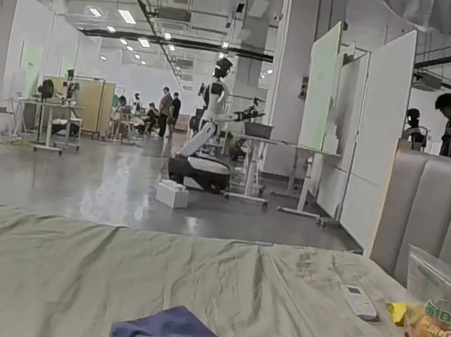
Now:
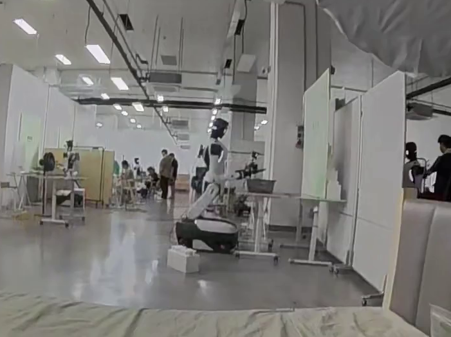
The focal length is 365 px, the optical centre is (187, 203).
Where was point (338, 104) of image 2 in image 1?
[346, 59]
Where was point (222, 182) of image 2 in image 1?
[220, 123]
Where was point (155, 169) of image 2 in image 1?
[155, 107]
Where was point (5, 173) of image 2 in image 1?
[3, 99]
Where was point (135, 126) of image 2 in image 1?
[139, 62]
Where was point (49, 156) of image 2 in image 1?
[48, 83]
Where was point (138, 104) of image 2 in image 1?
[144, 39]
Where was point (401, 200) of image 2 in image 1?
[395, 152]
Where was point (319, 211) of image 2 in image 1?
[313, 163]
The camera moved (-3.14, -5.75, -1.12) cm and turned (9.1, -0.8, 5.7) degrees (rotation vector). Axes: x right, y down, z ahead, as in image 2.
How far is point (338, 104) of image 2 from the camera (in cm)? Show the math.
In image 1: (346, 59)
Lens distortion: too large to triangulate
Depth ≈ 410.3 cm
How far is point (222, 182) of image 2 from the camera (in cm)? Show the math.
In image 1: (220, 123)
Lens distortion: small
Corrected for the turn = (220, 123) rotated by (-9.1, 0.8, -5.7) degrees = (219, 179)
Shift in x = 219 − 222 = -3 px, too small to triangulate
Depth ≈ 407.2 cm
